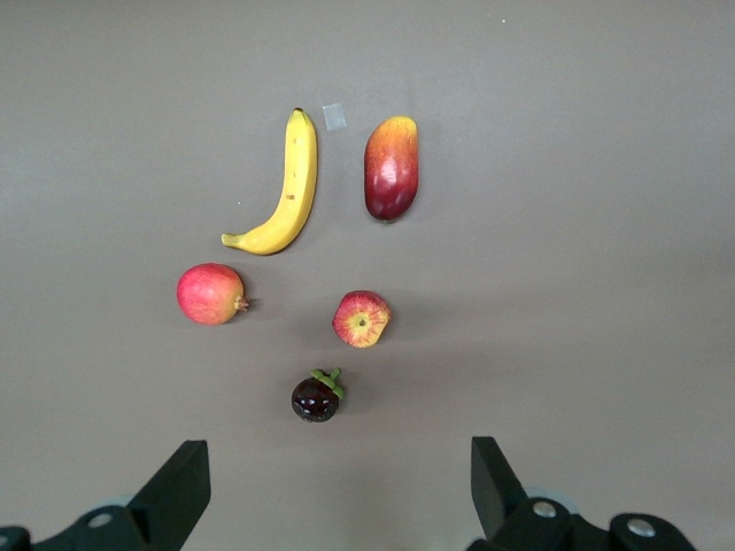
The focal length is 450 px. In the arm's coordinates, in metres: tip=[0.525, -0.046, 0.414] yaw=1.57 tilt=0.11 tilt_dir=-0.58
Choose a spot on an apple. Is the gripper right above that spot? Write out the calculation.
Apple: pixel (362, 319)
Going straight down, the gripper lands at: (382, 270)
Gap right in the image ≈ -0.022 m
Gap up in the image ≈ -0.048 m
Image right, in the arm's axes = (cos(yaw), sin(yaw)) = (cos(1.57), sin(1.57)) = (0.001, 1.000)
Image up, in the arm's axes = (-sin(yaw), cos(yaw)) = (-1.000, 0.001)
Move = gap right · image right + gap up · image up = -0.022 · (0.001, 1.000) + (-0.048) · (-1.000, 0.001) = (0.048, -0.022) m
Target = tip + move = (0.525, -0.046) + (0.048, -0.022) = (0.573, -0.068) m
Distance to move = √(0.048² + (-0.022)²) = 0.053 m
Lined up (within 0.02 m)? 0.053 ≥ 0.02, so no
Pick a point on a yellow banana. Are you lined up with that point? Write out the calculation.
Yellow banana: pixel (285, 189)
Going straight down, the gripper lands at: (382, 270)
Gap right in the image ≈ -0.113 m
Gap up in the image ≈ 0.105 m
Image right, in the arm's axes = (cos(yaw), sin(yaw)) = (cos(1.57), sin(1.57)) = (0.001, 1.000)
Image up, in the arm's axes = (-sin(yaw), cos(yaw)) = (-1.000, 0.001)
Move = gap right · image right + gap up · image up = -0.113 · (0.001, 1.000) + 0.105 · (-1.000, 0.001) = (-0.105, -0.113) m
Target = tip + move = (0.525, -0.046) + (-0.105, -0.113) = (0.420, -0.159) m
Distance to move = √((-0.105)² + (-0.113)²) = 0.154 m
Lined up (within 0.02 m)? 0.154 ≥ 0.02, so no
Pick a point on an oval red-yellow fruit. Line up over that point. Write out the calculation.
Oval red-yellow fruit: pixel (391, 168)
Going straight down, the gripper lands at: (382, 270)
Gap right in the image ≈ 0.014 m
Gap up in the image ≈ 0.126 m
Image right, in the arm's axes = (cos(yaw), sin(yaw)) = (cos(1.57), sin(1.57)) = (0.001, 1.000)
Image up, in the arm's axes = (-sin(yaw), cos(yaw)) = (-1.000, 0.001)
Move = gap right · image right + gap up · image up = 0.014 · (0.001, 1.000) + 0.126 · (-1.000, 0.001) = (-0.126, 0.014) m
Target = tip + move = (0.525, -0.046) + (-0.126, 0.014) = (0.399, -0.032) m
Distance to move = √((-0.126)² + 0.014²) = 0.127 m
Lined up to begin with (within 0.02 m)? 0.127 ≥ 0.02, so no
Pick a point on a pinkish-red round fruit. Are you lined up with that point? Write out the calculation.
Pinkish-red round fruit: pixel (210, 295)
Going straight down, the gripper lands at: (382, 270)
Gap right in the image ≈ -0.200 m
Gap up in the image ≈ -0.015 m
Image right, in the arm's axes = (cos(yaw), sin(yaw)) = (cos(1.57), sin(1.57)) = (0.001, 1.000)
Image up, in the arm's axes = (-sin(yaw), cos(yaw)) = (-1.000, 0.001)
Move = gap right · image right + gap up · image up = -0.200 · (0.001, 1.000) + (-0.015) · (-1.000, 0.001) = (0.015, -0.200) m
Target = tip + move = (0.525, -0.046) + (0.015, -0.200) = (0.540, -0.246) m
Distance to move = √(0.015² + (-0.200)²) = 0.201 m
Lined up (within 0.02 m)? 0.201 ≥ 0.02, so no
